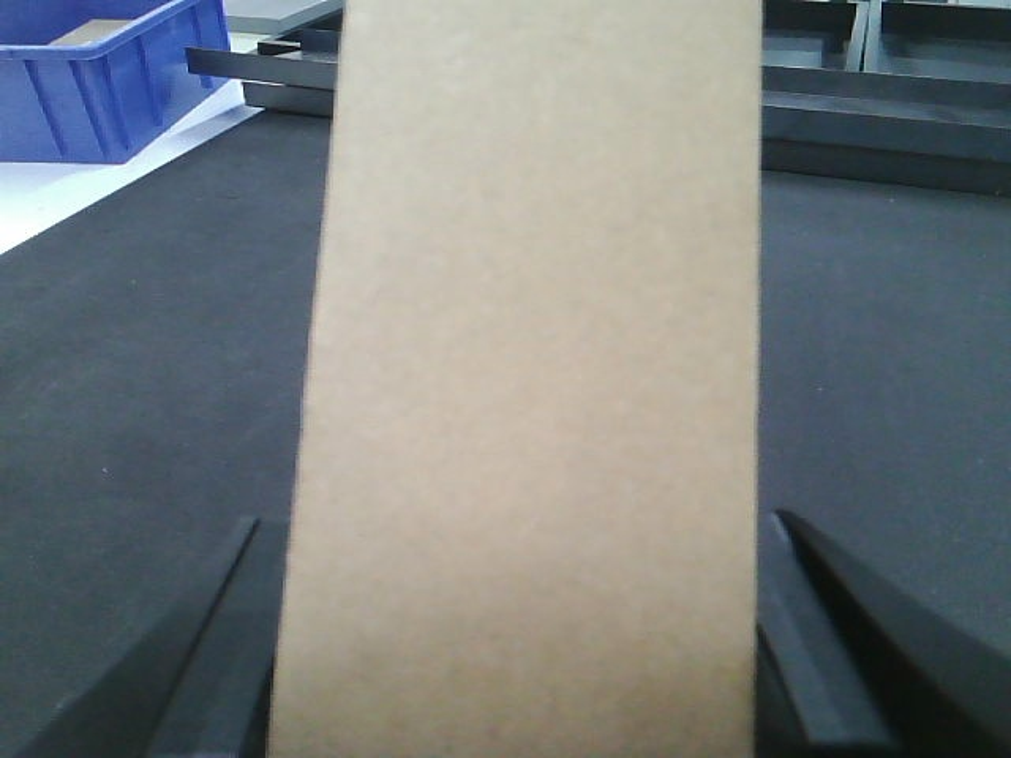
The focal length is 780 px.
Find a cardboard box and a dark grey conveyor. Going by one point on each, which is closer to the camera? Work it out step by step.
Cardboard box: at (522, 397), depth ≈ 8.9 cm
Dark grey conveyor: at (144, 349), depth ≈ 71.1 cm
Compare the depths: 8.9 < 71.1
Closer to the camera: cardboard box
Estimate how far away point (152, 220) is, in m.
0.949
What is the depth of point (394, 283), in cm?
9.1
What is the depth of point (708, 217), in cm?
9.3
